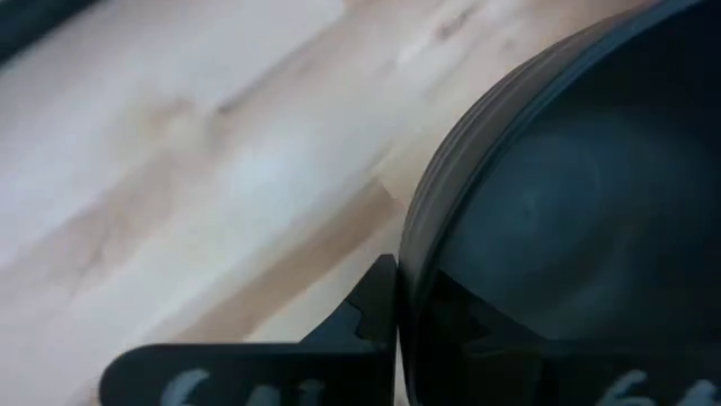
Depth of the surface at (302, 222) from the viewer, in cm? 25.0 cm
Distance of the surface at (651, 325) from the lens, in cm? 14.0 cm
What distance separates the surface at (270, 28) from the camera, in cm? 24.7 cm
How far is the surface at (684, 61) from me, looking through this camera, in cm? 11.0 cm
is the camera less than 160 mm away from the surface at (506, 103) yes
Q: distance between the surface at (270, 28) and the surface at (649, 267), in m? 0.250 m
